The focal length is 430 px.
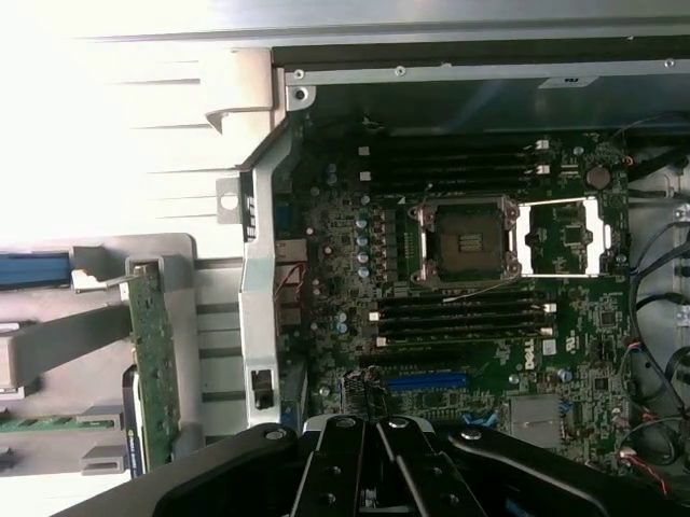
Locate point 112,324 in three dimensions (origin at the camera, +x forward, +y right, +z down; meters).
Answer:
(0.352, -0.194, 0.051)

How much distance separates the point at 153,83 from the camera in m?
0.367

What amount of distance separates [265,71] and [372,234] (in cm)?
18.0

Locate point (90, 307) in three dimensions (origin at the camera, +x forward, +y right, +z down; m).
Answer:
(0.367, -0.222, 0.039)

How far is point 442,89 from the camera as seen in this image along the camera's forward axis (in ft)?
0.799

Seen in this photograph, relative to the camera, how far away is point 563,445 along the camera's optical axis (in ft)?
1.215

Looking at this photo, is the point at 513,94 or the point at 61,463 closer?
the point at 513,94

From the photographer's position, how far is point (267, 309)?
0.209 metres

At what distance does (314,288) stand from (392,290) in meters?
0.067

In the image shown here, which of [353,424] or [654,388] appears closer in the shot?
[353,424]

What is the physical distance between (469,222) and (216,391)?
10.55 inches

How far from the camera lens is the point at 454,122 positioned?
32.8 centimetres

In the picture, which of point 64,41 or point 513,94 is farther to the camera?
point 64,41

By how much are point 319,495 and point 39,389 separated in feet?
1.307

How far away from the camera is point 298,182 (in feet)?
1.167

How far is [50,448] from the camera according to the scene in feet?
1.213

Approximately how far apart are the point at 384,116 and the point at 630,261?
0.834ft

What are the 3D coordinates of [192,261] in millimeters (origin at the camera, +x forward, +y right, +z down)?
(372, -133, -2)

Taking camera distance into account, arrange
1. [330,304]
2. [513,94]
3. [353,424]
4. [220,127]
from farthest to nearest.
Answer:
[330,304]
[513,94]
[220,127]
[353,424]

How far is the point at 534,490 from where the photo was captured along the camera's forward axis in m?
0.086

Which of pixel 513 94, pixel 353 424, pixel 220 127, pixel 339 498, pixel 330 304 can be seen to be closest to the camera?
pixel 339 498

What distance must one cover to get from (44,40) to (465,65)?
0.368 metres

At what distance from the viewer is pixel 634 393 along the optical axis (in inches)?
14.48
